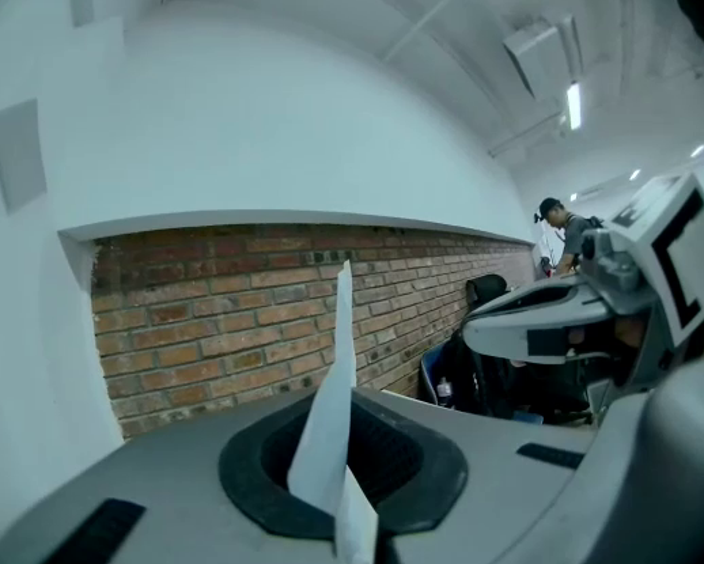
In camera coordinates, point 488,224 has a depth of 1.50 metres.
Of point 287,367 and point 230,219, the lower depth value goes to point 230,219.
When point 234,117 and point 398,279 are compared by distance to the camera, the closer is point 234,117.
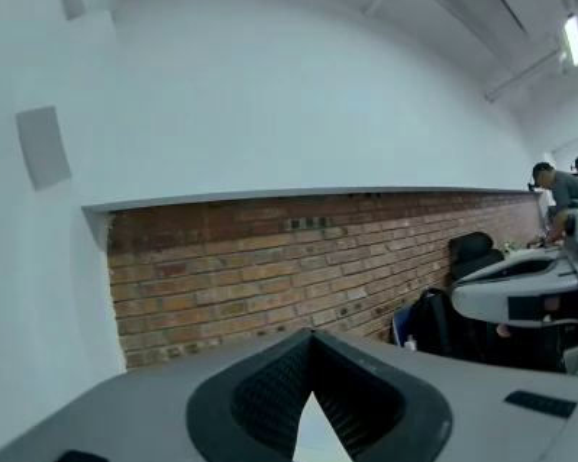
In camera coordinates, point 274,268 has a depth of 0.86 metres.
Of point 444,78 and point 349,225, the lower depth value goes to point 349,225.
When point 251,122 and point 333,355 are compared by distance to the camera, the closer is point 333,355.
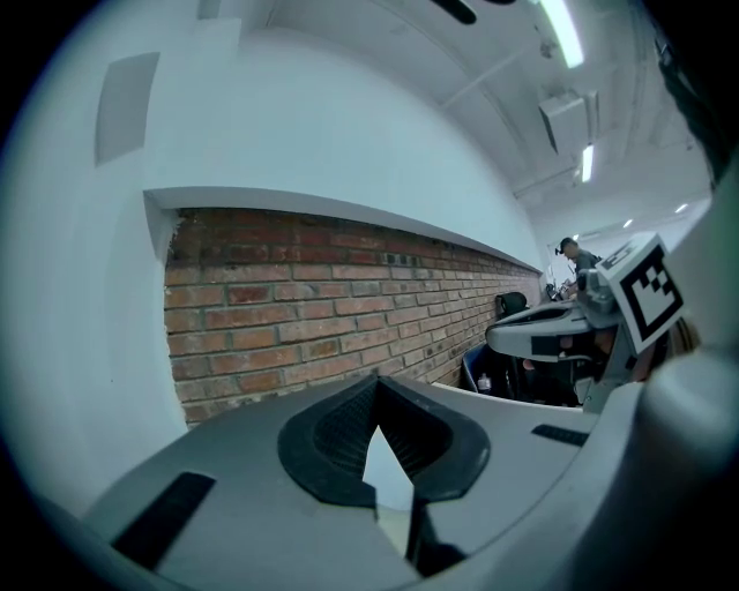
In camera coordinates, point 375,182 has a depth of 0.50 metres.
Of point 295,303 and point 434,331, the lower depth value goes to point 295,303.
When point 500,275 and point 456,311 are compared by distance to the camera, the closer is point 456,311.
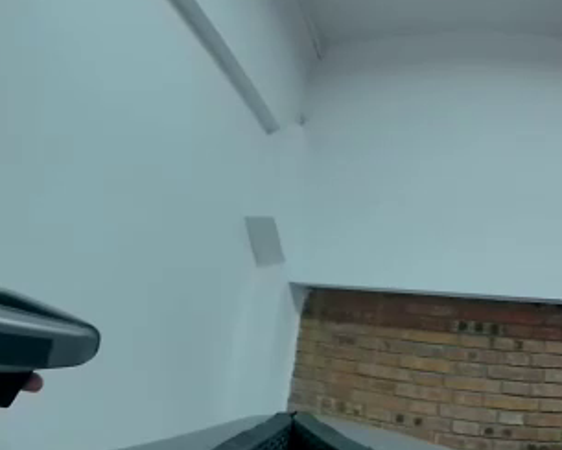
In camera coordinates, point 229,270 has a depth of 1.13 metres.
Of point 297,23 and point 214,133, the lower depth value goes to point 214,133.
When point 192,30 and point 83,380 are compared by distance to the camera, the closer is point 83,380.
